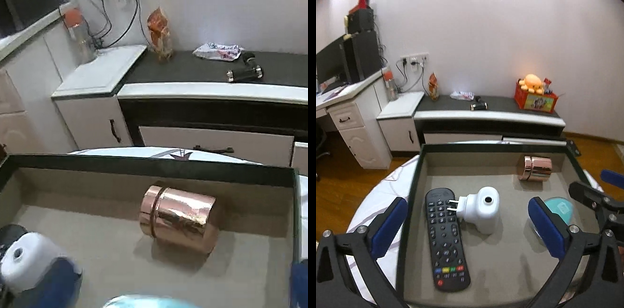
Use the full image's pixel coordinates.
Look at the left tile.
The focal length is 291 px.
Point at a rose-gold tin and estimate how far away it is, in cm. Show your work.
Position in the image: (180, 219)
Opposite edges: (140, 210), (218, 227)
Size in pixels = √((218 - 140)² + (227 - 210)²) = 80 px
Real size ≈ 5.9 cm
Depth = focal length · real size / size in pixels = 291 · 5.9 / 80 = 21.5 cm
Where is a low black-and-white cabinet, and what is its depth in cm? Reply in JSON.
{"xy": [272, 107], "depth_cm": 89.8}
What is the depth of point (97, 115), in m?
1.106
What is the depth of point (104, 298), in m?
0.207
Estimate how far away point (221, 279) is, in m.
0.206
